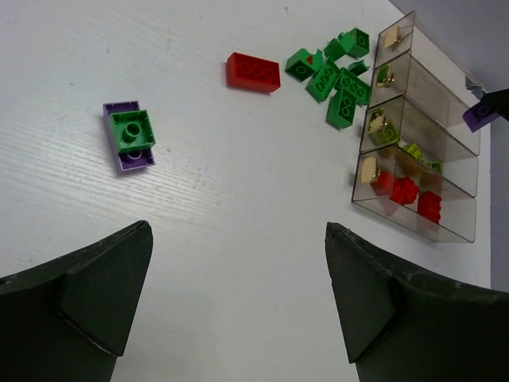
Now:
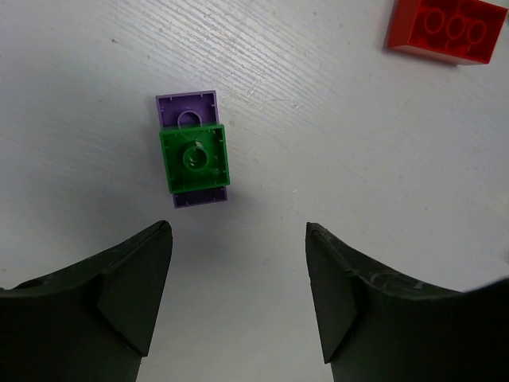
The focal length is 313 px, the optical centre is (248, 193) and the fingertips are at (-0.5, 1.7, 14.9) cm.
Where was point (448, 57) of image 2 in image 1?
[261, 86]
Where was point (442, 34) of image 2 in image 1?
[252, 74]
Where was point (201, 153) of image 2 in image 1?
[136, 125]
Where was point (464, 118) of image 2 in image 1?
[285, 120]
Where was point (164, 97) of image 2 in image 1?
[108, 104]
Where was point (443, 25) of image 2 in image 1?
[250, 70]
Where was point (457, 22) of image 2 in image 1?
[257, 68]
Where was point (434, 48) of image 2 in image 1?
[250, 79]
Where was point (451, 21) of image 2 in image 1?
[253, 68]
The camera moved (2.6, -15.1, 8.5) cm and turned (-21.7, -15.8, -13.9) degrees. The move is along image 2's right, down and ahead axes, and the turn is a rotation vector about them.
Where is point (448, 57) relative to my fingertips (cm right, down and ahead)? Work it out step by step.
Same point in image 1: (261, 86)
Lens distortion: small
Without the rotation = (261, 86) rotated by (21.7, 15.8, 13.9) degrees = (419, -68)
Parallax in y = -68 - 57 = -125 px
Pixels from centre = -68 - 193 = -261 px
Depth = (focal length * move down - pixels from centre * move ahead) / parallax = (313 * (-15.1) - (-261) * 8.5) / (-125) = (-4726.3 - (-2218.5)) / (-125) = -2507.8 / (-125) = 20.1 cm
Right of the camera: about 13.1 cm
Down from the camera: about -8.9 cm
From the fingertips = (right, down, depth) - fingertips = (13.1, -8.9, 20.1) - (-0.5, 1.7, 14.9) = (13.6, -10.6, 5.2) cm
Between the fingers? no
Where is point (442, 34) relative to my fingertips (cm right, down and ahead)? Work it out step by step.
Same point in image 1: (252, 74)
Lens distortion: small
Without the rotation = (252, 74) rotated by (21.7, 15.8, 13.9) degrees = (412, -89)
Parallax in y = -89 - 34 = -123 px
Pixels from centre = -89 - 193 = -282 px
Depth = (focal length * move down - pixels from centre * move ahead) / parallax = (313 * (-15.1) - (-282) * 8.5) / (-123) = (-4726.3 - (-2397)) / (-123) = -2329.3 / (-123) = 18.9 cm
Right of the camera: about 11.9 cm
Down from the camera: about -9.8 cm
From the fingertips = (right, down, depth) - fingertips = (11.9, -9.8, 18.9) - (-0.5, 1.7, 14.9) = (12.4, -11.5, 4.0) cm
Between the fingers? no
